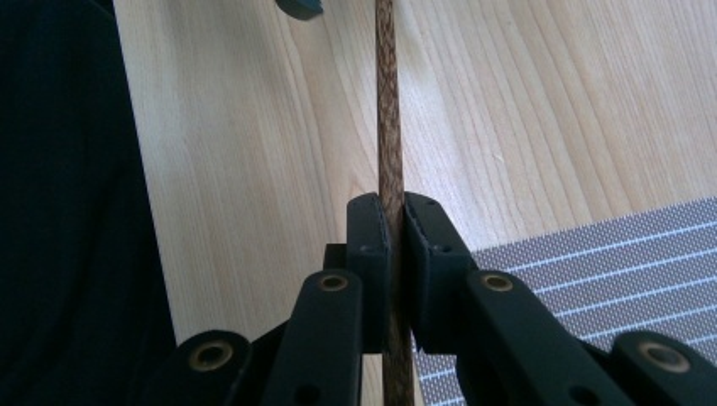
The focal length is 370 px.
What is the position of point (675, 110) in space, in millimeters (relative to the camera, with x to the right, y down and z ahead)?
(167, -48, 192)

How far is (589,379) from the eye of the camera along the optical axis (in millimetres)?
48

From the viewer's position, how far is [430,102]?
0.19 m

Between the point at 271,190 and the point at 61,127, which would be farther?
the point at 61,127

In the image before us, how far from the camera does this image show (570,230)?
18.1cm

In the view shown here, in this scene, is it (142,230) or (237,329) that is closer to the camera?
(237,329)

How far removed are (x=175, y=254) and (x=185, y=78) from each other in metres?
0.09

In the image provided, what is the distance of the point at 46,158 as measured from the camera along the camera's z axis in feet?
0.66

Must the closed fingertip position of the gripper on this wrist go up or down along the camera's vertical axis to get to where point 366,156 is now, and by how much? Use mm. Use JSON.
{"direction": "up", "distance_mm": 30}

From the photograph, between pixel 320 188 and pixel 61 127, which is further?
pixel 61 127

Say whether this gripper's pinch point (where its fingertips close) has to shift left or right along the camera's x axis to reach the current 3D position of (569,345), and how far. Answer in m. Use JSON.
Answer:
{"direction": "right", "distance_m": 0.023}

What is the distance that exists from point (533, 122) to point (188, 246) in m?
0.18

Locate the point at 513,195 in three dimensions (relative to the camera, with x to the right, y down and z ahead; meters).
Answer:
(0.078, -0.003, 0.183)

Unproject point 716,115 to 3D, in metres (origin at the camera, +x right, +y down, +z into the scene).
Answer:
(0.188, -0.045, 0.192)

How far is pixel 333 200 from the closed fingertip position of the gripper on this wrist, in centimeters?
7.2

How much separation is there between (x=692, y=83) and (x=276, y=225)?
0.756 ft

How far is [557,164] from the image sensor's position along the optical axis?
186mm

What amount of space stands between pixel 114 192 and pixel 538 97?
0.23m

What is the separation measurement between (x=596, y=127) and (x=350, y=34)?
0.451 feet

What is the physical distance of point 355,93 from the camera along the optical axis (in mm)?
191

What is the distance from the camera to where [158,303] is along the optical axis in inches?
7.76

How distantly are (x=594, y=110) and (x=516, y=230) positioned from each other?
0.256 ft

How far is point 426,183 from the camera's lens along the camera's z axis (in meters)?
0.18

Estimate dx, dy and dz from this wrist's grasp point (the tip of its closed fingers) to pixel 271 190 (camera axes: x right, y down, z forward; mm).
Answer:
(-51, -12, 69)

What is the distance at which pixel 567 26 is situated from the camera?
19.9 centimetres
